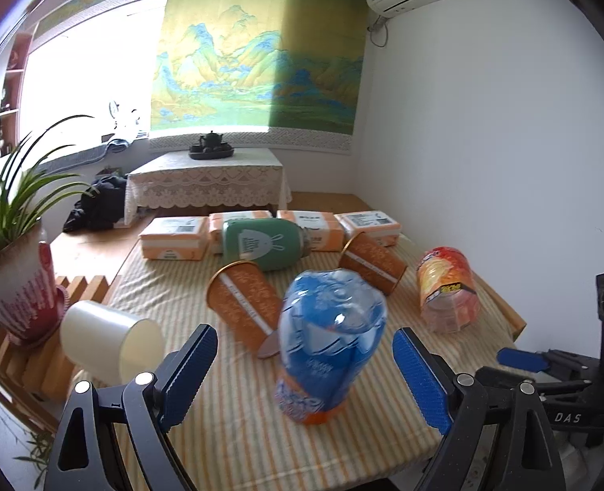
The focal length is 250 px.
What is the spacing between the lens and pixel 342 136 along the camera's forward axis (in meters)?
1.671

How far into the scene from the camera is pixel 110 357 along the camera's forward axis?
0.129 metres

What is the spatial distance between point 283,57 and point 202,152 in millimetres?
907

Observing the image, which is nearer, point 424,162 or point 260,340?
point 260,340

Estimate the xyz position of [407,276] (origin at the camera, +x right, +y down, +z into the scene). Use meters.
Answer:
(0.181, 0.052, 0.390)

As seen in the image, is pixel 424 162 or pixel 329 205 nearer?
pixel 424 162

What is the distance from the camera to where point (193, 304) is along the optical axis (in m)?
0.283

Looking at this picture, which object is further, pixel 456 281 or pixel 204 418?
pixel 456 281

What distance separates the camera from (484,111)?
70.3 centimetres

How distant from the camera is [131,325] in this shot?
5.96 inches

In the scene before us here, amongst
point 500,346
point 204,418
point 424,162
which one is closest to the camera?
point 204,418

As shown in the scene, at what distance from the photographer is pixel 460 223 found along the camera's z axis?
0.938 meters

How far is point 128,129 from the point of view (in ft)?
4.417

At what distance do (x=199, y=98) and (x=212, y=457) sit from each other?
69.31 inches

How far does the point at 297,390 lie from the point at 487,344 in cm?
27.7

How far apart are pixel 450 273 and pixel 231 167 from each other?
0.924m

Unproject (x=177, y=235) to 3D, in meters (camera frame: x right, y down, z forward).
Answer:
(-0.194, -0.017, 0.348)

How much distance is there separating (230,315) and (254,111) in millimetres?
1593

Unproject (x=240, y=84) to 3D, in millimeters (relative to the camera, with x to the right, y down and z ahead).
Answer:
(-405, -1072, 1336)

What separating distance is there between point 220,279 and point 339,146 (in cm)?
169.8

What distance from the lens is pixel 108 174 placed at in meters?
1.232

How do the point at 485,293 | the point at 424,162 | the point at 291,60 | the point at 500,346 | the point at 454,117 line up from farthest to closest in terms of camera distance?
the point at 291,60 > the point at 424,162 > the point at 454,117 > the point at 485,293 > the point at 500,346

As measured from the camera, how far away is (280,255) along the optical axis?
13.05 inches
